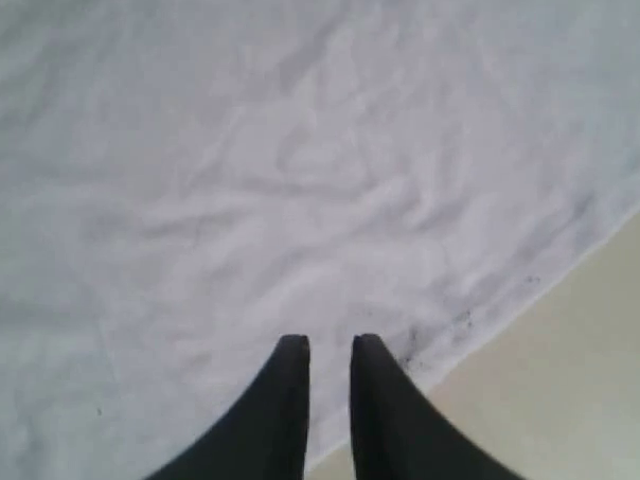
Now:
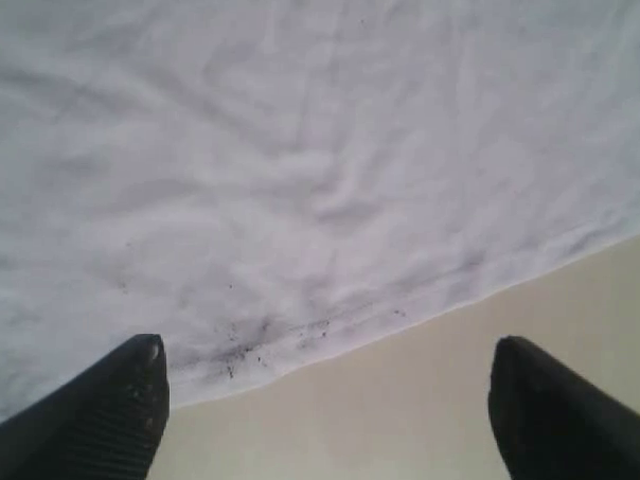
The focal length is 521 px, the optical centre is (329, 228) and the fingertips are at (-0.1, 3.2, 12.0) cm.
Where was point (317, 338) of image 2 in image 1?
[465, 328]
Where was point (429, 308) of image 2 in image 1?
[561, 264]
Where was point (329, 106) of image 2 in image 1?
[382, 141]
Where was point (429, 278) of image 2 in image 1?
[546, 239]
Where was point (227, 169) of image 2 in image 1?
[324, 226]
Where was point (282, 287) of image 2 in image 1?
[415, 298]
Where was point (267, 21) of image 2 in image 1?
[305, 104]
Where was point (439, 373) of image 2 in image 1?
[602, 320]
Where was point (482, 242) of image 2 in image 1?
[585, 184]
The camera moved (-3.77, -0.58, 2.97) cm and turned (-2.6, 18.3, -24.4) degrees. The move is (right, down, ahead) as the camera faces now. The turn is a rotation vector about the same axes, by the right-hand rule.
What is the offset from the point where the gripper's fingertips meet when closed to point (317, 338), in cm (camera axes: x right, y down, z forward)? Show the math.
Same point in image 1: (465, 328)
Lens distortion: small
Without the rotation = (465, 328) rotated by (2.6, -18.3, 24.4) degrees = (253, 314)
Shift in x = 253 - 317 = -64 px
Pixels from centre = 253 - 329 = -76 px
Depth = (focal length * move right - pixels from centre * move ahead) / shift = (521 * (-3.77) - (-76) * 2.97) / (-64) = (-1964.17 - (-225.72)) / (-64) = -1738.45 / (-64) = 27.2 cm
Right of the camera = (x - centre x) * depth / focal length = (317 - 329) * 27.2 / 521 = -0.6 cm
Down from the camera = (y - centre y) * depth / focal length = (338 - 228) * 27.2 / 521 = 5.7 cm
Offset = (right, down, depth) - fingertips = (-0.6, 5.7, 27.2) - (-0.1, 3.2, 12.0) = (-0.5, 2.5, 15.2) cm
Would closing now pinch that exact spot? no
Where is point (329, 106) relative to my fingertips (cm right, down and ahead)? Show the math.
Same point in image 1: (382, 141)
Lens distortion: small
Without the rotation = (382, 141) rotated by (2.6, -18.3, 24.4) degrees = (256, 111)
Shift in x = 256 - 329 = -73 px
Pixels from centre = 256 - 329 = -73 px
Depth = (focal length * move right - pixels from centre * move ahead) / shift = (521 * (-3.77) - (-73) * 2.97) / (-73) = (-1964.17 - (-216.81)) / (-73) = -1747.36 / (-73) = 23.9 cm
Right of the camera = (x - centre x) * depth / focal length = (329 - 329) * 23.9 / 521 = 0.0 cm
Down from the camera = (y - centre y) * depth / focal length = (106 - 228) * 23.9 / 521 = -5.6 cm
Offset = (right, down, depth) - fingertips = (0.0, -5.6, 23.9) - (-0.1, 3.2, 12.0) = (0.1, -8.8, 11.9) cm
Would closing now pinch that exact spot? no
